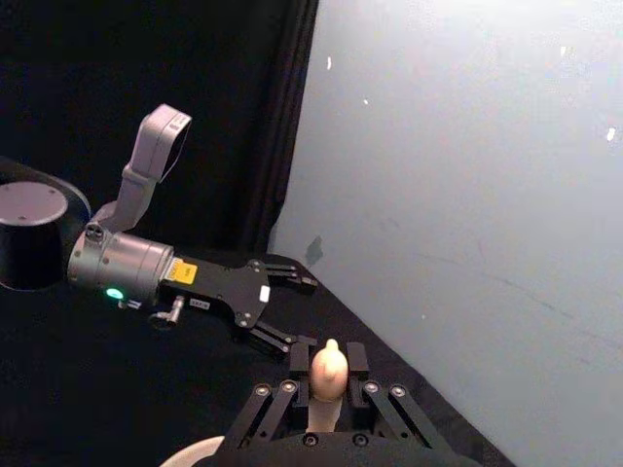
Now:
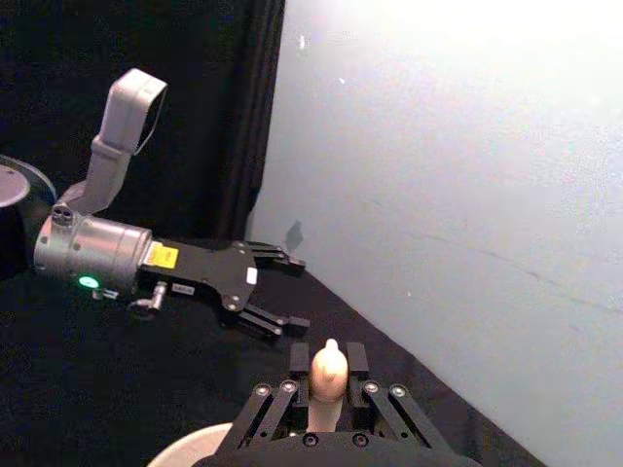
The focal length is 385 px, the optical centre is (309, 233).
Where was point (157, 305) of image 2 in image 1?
[174, 319]
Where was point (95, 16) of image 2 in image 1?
[136, 38]
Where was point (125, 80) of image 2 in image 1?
[154, 116]
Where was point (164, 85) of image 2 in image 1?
[188, 119]
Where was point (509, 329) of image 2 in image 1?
[520, 358]
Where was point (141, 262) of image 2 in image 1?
[162, 277]
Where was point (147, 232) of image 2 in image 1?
[169, 248]
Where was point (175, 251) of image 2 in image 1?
[194, 267]
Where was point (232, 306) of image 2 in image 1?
[243, 323]
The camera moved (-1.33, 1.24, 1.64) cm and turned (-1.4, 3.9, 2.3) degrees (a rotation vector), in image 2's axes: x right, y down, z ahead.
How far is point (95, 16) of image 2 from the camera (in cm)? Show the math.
In image 1: (136, 38)
Lens distortion: small
With the camera's turn undone = (136, 38) rotated by (1.4, -3.9, -2.3) degrees = (93, 27)
Parallax in y = 27 - 16 = 11 px
Pixels from centre = 27 - 233 = -206 px
Depth = (focal length · move down - pixels from centre · move ahead) / parallax = (385 · 1.24 - (-206) · 1.64) / 11 = (477.4 - (-337.84)) / 11 = 815.24 / 11 = 74.1 cm
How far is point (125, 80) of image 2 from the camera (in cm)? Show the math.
In image 1: (154, 116)
Lens distortion: small
With the camera's turn undone = (154, 116) rotated by (1.4, -3.9, -2.3) degrees = (116, 109)
Parallax in y = 109 - 80 = 29 px
Pixels from centre = 109 - 233 = -124 px
Depth = (focal length · move down - pixels from centre · move ahead) / parallax = (385 · 1.24 - (-124) · 1.64) / 29 = (477.4 - (-203.36)) / 29 = 680.76 / 29 = 23.5 cm
